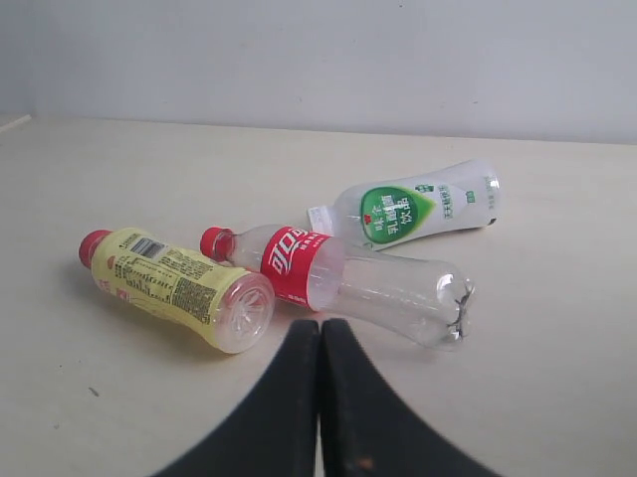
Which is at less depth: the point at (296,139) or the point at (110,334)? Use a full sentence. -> Between the point at (296,139) and the point at (110,334), the one closer to the camera is the point at (110,334).
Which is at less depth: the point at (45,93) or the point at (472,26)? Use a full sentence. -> Between the point at (45,93) and the point at (472,26), the one closer to the camera is the point at (472,26).
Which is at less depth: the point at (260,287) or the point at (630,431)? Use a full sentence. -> Between the point at (260,287) and the point at (630,431), the one closer to the camera is the point at (630,431).
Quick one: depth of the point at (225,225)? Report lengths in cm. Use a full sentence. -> In this image, the depth of the point at (225,225) is roughly 54.9 centimeters.
